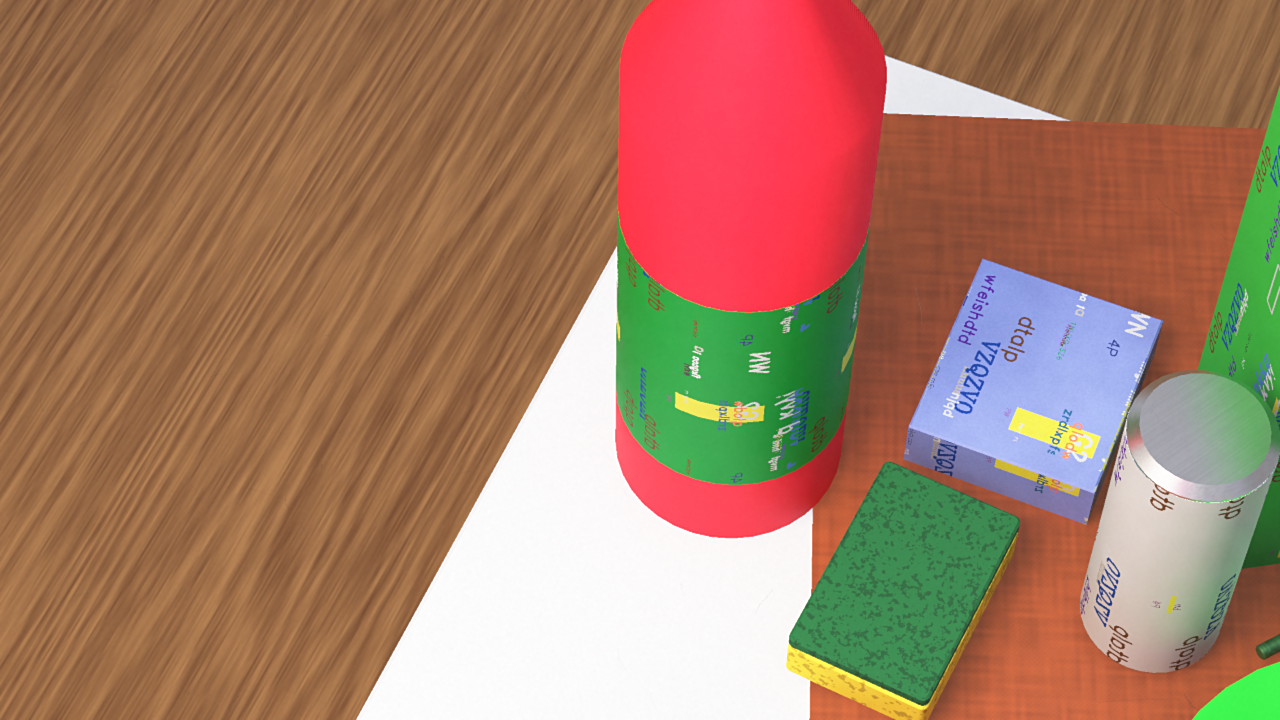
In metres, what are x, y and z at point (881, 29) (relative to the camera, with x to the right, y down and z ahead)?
(0.176, -0.240, 2.367)

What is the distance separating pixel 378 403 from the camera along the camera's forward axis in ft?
7.176

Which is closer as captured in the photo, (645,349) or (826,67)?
(826,67)

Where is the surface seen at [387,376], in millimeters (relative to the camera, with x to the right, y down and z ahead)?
(-171, 11, 2199)

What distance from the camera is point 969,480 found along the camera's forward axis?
1.253m

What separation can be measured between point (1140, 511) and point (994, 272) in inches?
7.08

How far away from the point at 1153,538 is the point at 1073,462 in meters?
0.105

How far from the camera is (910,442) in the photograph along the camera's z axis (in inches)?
49.13

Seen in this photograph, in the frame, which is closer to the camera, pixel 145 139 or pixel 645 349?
pixel 645 349

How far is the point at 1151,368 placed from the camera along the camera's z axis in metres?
1.285

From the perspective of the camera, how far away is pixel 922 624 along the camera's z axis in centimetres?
119.2

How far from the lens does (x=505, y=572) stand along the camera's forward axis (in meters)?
1.232

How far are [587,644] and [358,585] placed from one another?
2.991ft

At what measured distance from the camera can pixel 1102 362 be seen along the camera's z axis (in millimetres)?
1256

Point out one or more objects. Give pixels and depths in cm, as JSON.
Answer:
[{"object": "sponge", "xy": [902, 594], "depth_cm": 119.9}]

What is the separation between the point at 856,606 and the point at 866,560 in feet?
0.065

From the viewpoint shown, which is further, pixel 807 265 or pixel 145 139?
pixel 145 139

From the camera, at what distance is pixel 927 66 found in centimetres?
234.9
